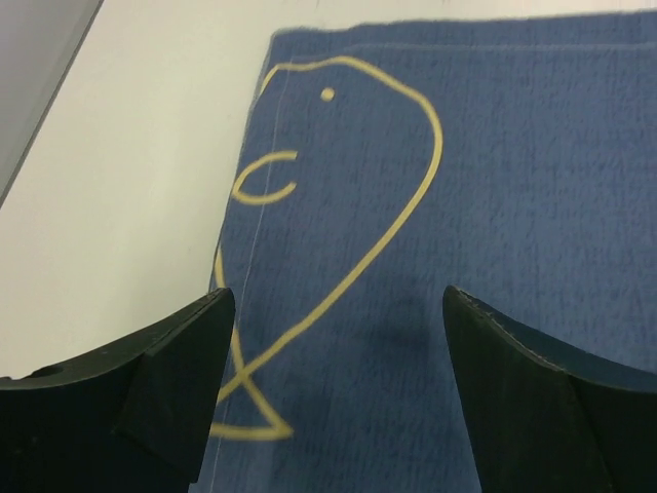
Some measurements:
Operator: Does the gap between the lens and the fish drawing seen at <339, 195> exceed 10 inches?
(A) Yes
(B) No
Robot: B
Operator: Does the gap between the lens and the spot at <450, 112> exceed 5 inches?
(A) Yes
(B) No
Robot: A
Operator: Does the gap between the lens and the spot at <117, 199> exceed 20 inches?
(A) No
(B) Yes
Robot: A
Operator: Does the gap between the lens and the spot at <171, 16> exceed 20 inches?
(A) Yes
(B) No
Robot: B
